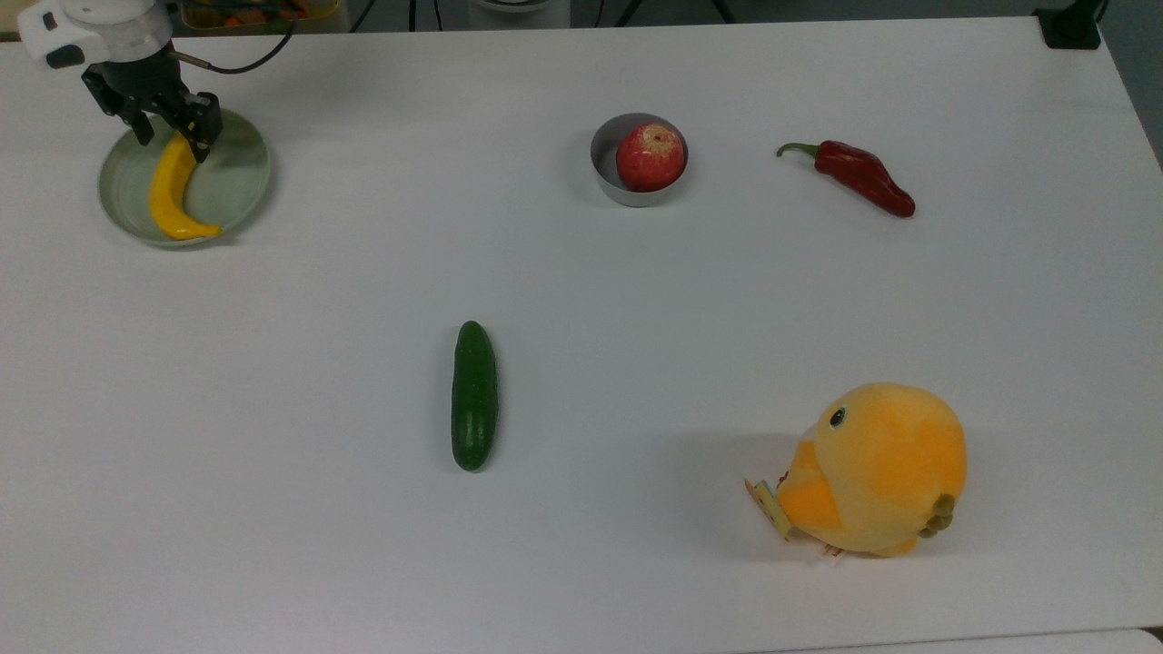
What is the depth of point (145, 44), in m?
0.78
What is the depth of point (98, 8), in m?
0.73
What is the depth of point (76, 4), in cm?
72.5
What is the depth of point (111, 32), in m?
0.75
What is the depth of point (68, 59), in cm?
75.8
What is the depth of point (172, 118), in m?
0.88
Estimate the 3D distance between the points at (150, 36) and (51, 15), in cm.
8.4
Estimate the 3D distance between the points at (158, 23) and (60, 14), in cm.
8.2
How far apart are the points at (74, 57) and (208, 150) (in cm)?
19.2
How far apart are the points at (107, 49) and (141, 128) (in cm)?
18.4
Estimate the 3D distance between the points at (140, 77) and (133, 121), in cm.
13.0
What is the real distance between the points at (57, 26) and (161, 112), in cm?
13.6
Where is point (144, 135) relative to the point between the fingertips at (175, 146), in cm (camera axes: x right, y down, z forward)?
-3.0, -1.0, -1.4
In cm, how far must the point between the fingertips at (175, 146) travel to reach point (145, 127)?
3.6
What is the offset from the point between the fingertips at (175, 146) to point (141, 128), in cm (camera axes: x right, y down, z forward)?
-2.8, -1.6, -2.3
